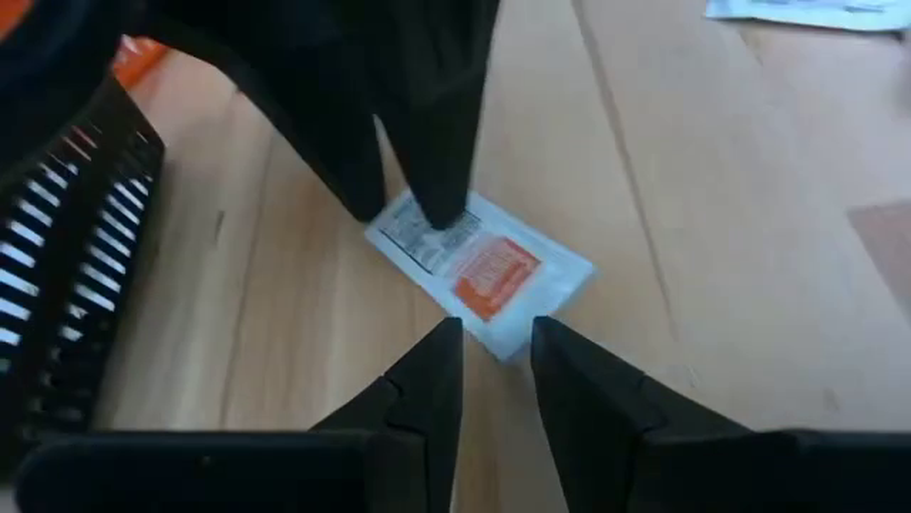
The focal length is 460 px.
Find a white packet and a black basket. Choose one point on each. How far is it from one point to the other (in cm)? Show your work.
White packet: at (494, 271), depth ≈ 11.9 cm
Black basket: at (77, 191), depth ≈ 13.8 cm
Difference in the image plane ≈ 12.7 cm
Depth difference = 13.8 - 11.9 = 1.9 cm
Straight-line distance = √(difference in the image plane² + depth difference²) = √(12.7² + 1.9²) = 12.8 cm
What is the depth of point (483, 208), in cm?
12.8
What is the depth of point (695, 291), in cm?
10.2
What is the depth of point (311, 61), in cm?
11.7
